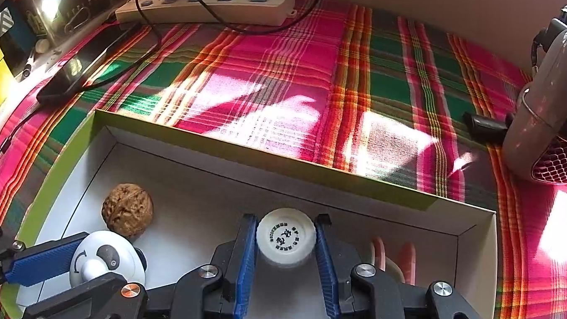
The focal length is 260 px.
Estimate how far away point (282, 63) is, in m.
0.213
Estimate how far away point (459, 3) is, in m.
0.247
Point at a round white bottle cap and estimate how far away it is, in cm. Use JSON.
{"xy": [286, 240], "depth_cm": 10.8}
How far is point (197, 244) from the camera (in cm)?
12.4
